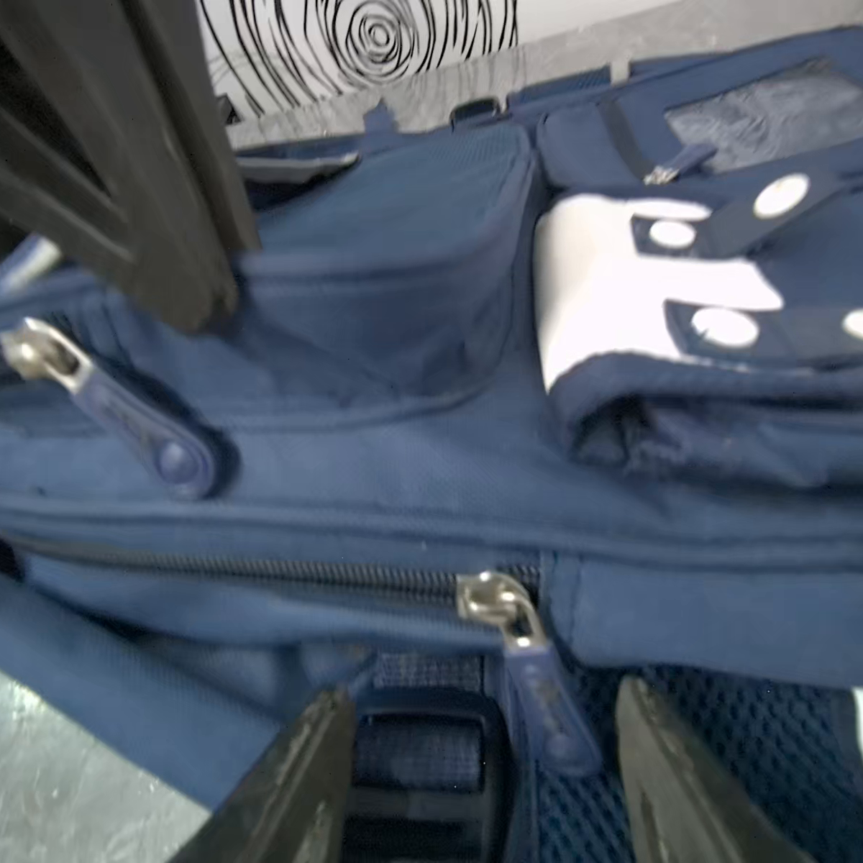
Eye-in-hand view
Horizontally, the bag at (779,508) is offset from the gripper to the right.
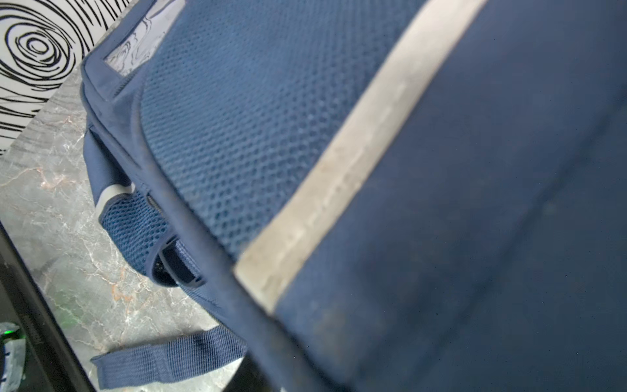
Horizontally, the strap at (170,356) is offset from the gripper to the left.
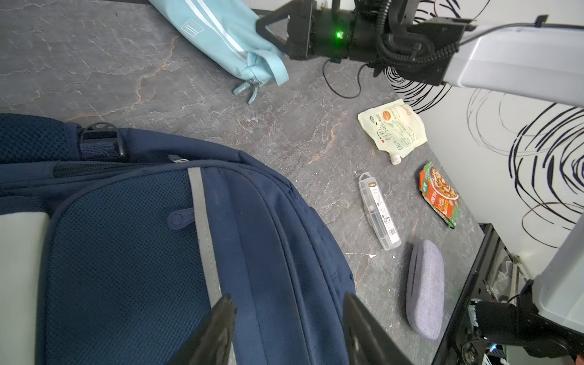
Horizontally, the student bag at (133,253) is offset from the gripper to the left.
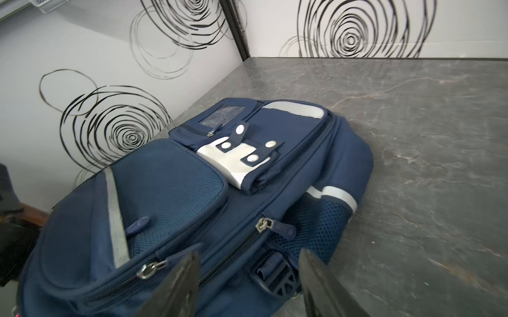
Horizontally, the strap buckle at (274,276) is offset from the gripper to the right.
